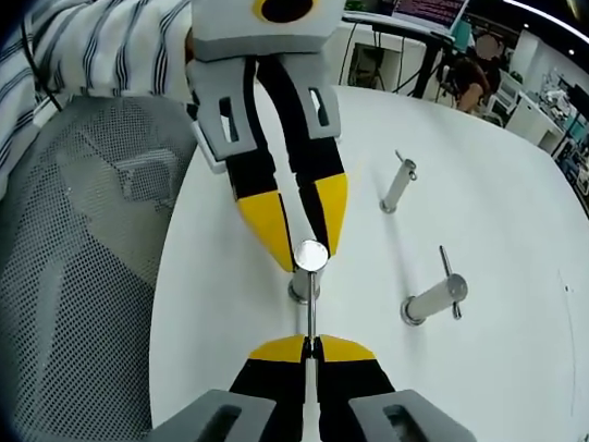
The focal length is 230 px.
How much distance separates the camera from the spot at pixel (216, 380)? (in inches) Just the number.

5.4

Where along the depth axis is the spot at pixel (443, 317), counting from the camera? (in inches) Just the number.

6.5

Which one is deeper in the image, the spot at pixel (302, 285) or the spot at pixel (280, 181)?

spot at pixel (280, 181)

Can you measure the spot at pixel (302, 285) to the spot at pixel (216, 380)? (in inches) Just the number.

4.0

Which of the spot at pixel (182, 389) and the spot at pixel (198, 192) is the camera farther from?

spot at pixel (198, 192)

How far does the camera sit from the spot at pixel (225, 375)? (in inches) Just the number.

5.5

